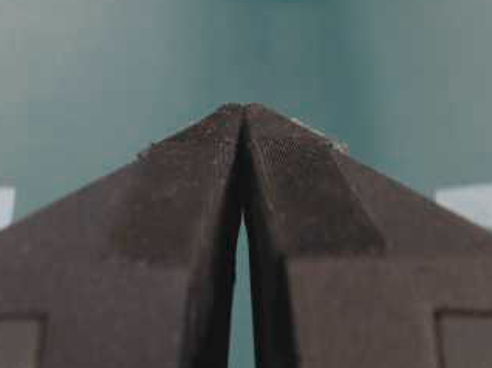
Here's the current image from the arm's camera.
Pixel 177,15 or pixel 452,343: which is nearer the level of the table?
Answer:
Pixel 177,15.
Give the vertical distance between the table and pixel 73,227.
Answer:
8.1 in.
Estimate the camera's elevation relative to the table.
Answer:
10.6 in.
